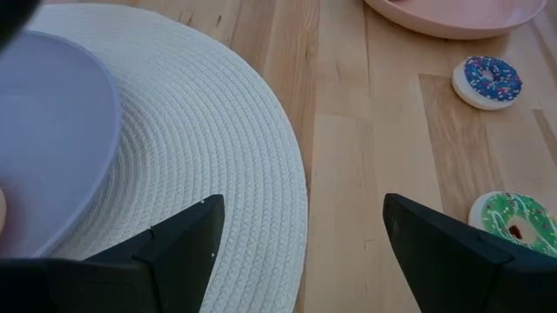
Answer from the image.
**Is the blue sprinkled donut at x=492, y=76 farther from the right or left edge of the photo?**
left

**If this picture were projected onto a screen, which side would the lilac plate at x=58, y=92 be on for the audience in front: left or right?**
left

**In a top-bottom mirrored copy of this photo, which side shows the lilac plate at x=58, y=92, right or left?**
left

